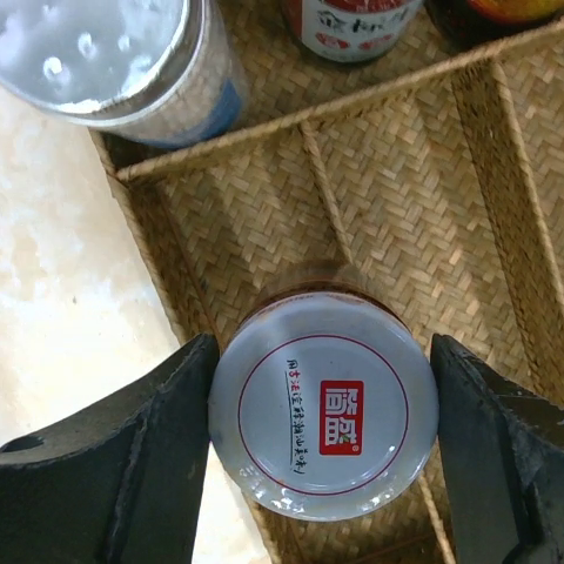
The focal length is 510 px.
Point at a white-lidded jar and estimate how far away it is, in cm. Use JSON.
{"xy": [322, 393], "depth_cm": 12.7}
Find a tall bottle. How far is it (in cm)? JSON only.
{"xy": [474, 22], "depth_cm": 23.4}
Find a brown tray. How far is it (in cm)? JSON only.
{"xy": [502, 179], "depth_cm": 24.8}
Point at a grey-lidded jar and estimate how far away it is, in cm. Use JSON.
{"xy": [125, 65], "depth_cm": 12.0}
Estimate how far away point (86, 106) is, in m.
0.122
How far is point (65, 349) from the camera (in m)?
0.284
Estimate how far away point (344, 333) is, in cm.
12.5
